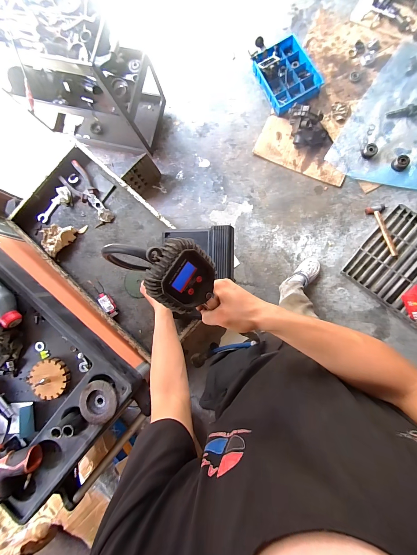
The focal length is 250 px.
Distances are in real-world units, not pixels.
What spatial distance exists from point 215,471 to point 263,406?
0.12 meters

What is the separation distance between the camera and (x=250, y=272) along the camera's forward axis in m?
1.35

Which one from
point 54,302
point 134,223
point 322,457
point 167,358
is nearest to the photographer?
point 322,457

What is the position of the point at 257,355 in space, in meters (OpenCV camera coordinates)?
(0.095, 0.152, 0.487)

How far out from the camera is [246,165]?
137.2cm

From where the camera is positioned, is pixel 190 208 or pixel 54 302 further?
pixel 190 208

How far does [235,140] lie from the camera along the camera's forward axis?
136.0 cm

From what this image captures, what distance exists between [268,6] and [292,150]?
0.72 meters

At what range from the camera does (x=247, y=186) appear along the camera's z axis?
1.37 metres

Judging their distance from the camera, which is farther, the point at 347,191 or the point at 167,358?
the point at 347,191

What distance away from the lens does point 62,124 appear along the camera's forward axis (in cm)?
128.6

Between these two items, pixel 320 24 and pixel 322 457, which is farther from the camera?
pixel 320 24

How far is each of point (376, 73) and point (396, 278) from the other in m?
1.05

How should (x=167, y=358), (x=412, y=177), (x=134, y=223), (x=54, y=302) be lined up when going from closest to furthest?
(x=167, y=358)
(x=54, y=302)
(x=134, y=223)
(x=412, y=177)

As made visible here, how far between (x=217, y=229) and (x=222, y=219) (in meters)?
0.77

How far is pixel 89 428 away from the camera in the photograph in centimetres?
56.6

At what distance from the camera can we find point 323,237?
131.2cm

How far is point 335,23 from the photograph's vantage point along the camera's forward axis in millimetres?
1264

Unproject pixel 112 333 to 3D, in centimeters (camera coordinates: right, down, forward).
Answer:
(-26.5, 15.4, 68.6)

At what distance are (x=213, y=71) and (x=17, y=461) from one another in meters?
1.76

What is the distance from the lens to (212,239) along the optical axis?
65.1 cm

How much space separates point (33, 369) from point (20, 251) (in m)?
0.33

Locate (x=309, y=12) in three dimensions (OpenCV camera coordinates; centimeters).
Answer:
(51.6, -134.9, 126.7)
